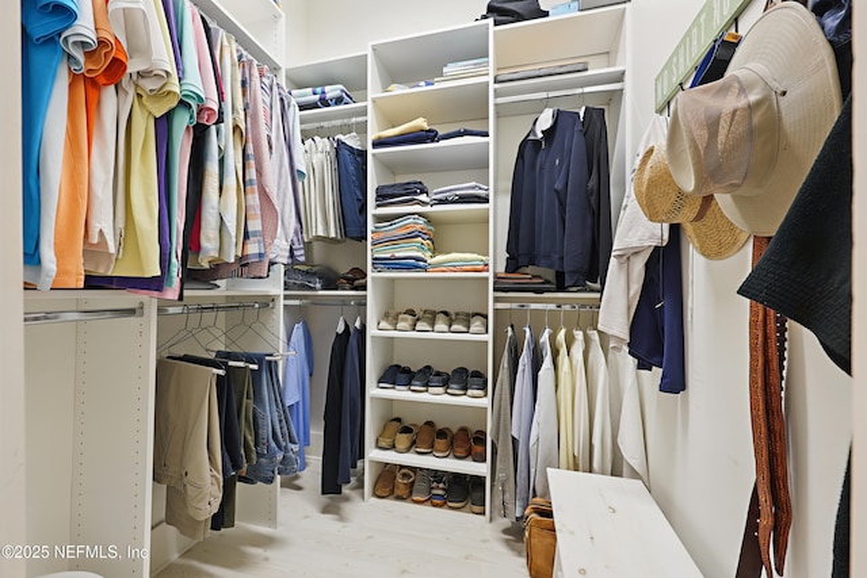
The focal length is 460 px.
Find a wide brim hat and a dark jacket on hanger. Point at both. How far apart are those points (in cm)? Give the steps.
Wide brim hat: pixel (683, 207), depth: about 108.0 cm
Dark jacket on hanger: pixel (553, 202), depth: about 190.1 cm
Gap in the image plane: about 19.1 cm
Depth gap = 190.1 - 108.0 = 82.1 cm
Distance = sqrt(gap in the image plane^2 + depth gap^2) = sqrt(19.1^2 + 82.1^2) = 84.3 cm
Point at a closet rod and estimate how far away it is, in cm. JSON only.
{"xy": [560, 94], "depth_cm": 201.6}
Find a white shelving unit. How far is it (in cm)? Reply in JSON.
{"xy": [446, 237], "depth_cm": 231.6}
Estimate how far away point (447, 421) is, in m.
2.274
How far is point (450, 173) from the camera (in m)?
2.321
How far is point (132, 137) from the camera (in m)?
1.144
